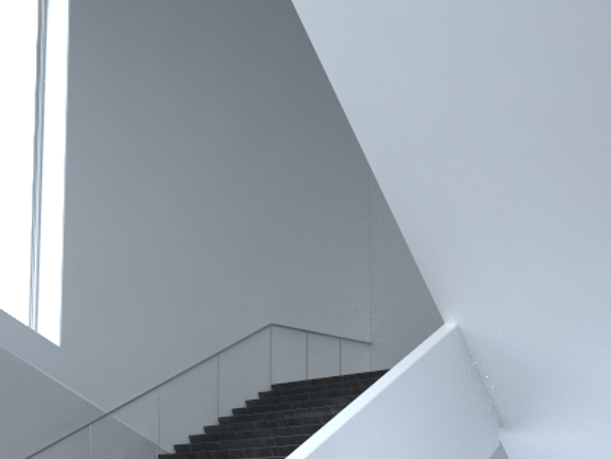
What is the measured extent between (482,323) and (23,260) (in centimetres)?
723

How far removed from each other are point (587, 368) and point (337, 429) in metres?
3.74

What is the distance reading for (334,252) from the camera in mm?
25287

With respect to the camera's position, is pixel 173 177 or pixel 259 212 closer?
pixel 173 177

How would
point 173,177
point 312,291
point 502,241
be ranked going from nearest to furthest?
point 502,241, point 173,177, point 312,291

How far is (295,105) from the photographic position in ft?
81.4

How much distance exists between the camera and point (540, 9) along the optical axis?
37.3ft

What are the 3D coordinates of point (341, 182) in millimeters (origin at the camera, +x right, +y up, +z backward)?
(725, 931, -25817)

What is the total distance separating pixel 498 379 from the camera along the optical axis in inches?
676

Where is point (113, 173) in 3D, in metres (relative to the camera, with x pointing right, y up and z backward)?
(-3.01, 0.87, -20.38)

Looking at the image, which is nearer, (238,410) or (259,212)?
(238,410)

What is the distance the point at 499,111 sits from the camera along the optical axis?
12.8 metres

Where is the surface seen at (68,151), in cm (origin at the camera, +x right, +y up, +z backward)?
(-358, 116, -1963)

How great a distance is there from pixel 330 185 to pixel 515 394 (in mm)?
9158

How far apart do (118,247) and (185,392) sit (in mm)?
2713

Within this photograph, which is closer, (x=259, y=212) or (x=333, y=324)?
(x=259, y=212)

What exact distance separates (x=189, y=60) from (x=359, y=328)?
21.9 ft

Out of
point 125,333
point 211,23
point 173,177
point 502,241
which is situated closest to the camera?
point 502,241

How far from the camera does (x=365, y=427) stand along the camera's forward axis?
45.6 feet

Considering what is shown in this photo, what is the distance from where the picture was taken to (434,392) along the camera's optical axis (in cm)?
1584

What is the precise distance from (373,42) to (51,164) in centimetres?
782

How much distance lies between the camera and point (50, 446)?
726 inches

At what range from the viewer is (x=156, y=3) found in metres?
21.8
